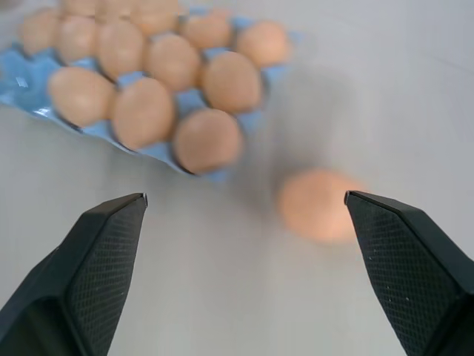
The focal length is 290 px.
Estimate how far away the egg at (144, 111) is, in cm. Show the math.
Real size ≈ 4.0 cm
Edges: (111, 122), (173, 103)
Size in the image = √((173 - 111)² + (122 - 103)²) = 65 px
Depth = focal length × real size / size in the image = 290 × 4.0 / 65 = 17.8 cm
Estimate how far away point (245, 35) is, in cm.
21.5
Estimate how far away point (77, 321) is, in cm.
5.8
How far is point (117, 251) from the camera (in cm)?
7.6
